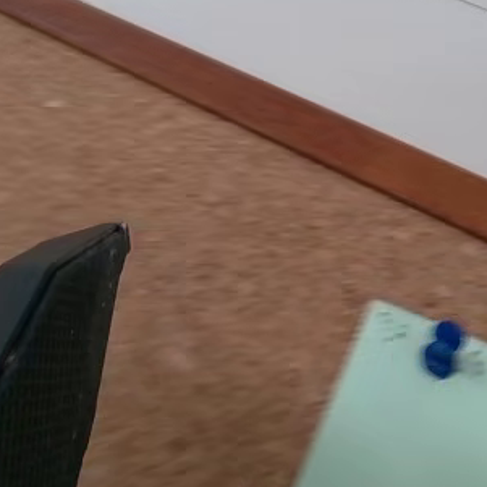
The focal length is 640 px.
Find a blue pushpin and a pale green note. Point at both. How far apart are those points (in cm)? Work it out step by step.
Blue pushpin: at (442, 350), depth ≈ 12.7 cm
Pale green note: at (461, 474), depth ≈ 11.7 cm
Gap in the image plane ≈ 2.0 cm
Depth gap = 12.7 − 11.7 = 1.0 cm
Distance = √(gap in the image plane² + depth gap²) = √(2.0² + 1.0²) = 2.2 cm
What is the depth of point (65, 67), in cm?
18.7
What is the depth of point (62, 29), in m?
0.196
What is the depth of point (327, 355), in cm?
13.2
